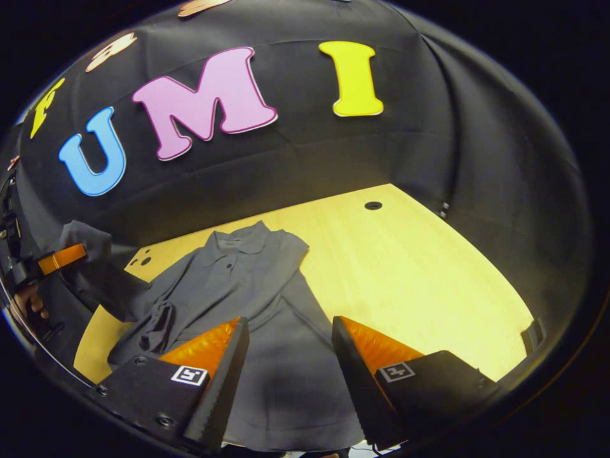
Q1. Does the gap between the lens and the spot at pixel [269, 153] exceed 9 inches? Reply YES or NO.
A1. YES

Q2. Please give distance of the spot at pixel [389, 189] from the spot at pixel [269, 153]. Measure in inches.
A2. 16.1

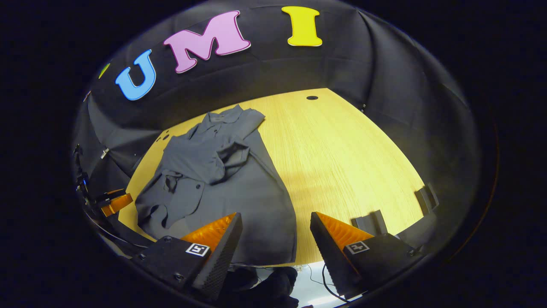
Q3. Does the gap between the lens and the spot at pixel [222, 93] exceed 50 inches? Reply YES or NO.
A3. NO

Q4. Please give distance of the spot at pixel [300, 114] from the spot at pixel [222, 93]. Measure in inches.
A4. 16.8

